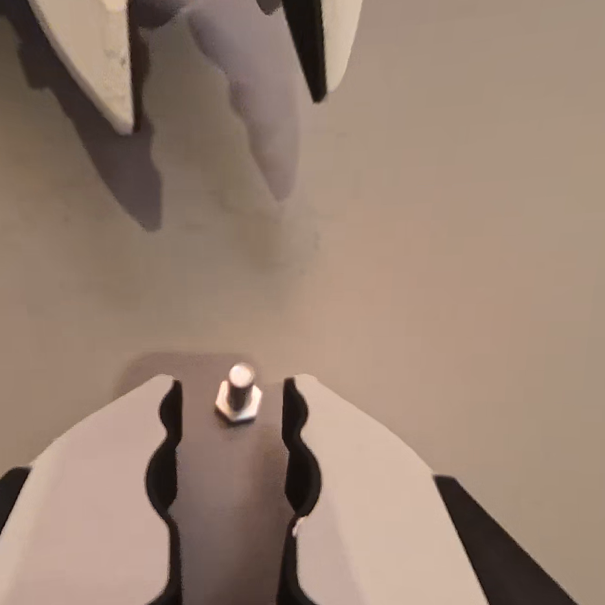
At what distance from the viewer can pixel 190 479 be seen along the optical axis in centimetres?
15.5

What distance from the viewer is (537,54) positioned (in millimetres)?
248

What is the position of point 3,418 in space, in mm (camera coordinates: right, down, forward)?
(-99, 38, 156)

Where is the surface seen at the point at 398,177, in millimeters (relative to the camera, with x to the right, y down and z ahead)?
(33, -42, 215)

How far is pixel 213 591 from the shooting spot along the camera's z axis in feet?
0.46

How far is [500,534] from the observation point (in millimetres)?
81

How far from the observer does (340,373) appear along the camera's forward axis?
0.583ft

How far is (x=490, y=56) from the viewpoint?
0.805 feet

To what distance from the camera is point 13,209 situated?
0.19 metres

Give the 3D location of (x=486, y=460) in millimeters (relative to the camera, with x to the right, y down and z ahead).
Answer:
(58, 53, 170)

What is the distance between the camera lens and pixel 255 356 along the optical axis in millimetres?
177

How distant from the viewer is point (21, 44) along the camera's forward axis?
22.5 centimetres
